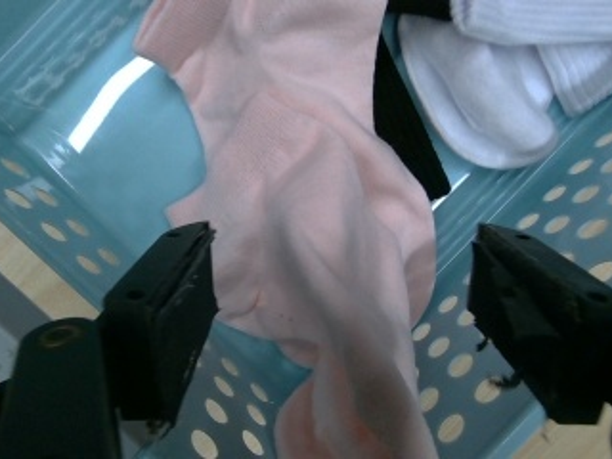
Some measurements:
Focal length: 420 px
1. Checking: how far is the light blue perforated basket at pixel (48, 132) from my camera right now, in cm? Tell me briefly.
16.5cm from the camera.
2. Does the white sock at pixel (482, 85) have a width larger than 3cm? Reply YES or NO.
YES.
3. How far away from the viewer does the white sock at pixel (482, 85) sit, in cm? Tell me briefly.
Maybe 15.6cm.
